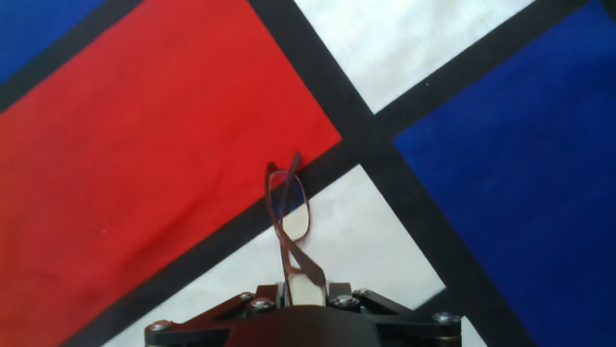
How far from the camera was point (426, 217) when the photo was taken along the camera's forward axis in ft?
0.941

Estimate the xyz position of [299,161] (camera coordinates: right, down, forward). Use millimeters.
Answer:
(-8, -6, 300)

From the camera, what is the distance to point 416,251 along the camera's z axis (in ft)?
0.940

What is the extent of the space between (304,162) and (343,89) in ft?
0.187

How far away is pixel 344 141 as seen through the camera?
29.7cm

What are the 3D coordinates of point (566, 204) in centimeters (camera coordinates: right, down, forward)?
(16.1, 2.2, 27.6)

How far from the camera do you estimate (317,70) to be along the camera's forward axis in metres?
0.302

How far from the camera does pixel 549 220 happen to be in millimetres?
277

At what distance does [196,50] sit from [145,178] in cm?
9.9

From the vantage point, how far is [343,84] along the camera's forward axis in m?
0.299

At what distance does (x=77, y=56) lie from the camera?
327mm

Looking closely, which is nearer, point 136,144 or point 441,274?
point 441,274

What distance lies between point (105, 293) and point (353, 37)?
253mm

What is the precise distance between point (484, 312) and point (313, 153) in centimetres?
15.1

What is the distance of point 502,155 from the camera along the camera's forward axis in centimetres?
28.3

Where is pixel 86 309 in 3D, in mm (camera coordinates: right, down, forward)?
(-162, 101, 315)

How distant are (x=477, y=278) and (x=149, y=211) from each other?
0.751 ft

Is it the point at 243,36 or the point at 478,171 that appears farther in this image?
the point at 243,36

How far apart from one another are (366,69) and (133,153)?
0.582 ft

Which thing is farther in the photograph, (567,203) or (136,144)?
(136,144)

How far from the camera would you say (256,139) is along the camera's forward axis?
0.305m
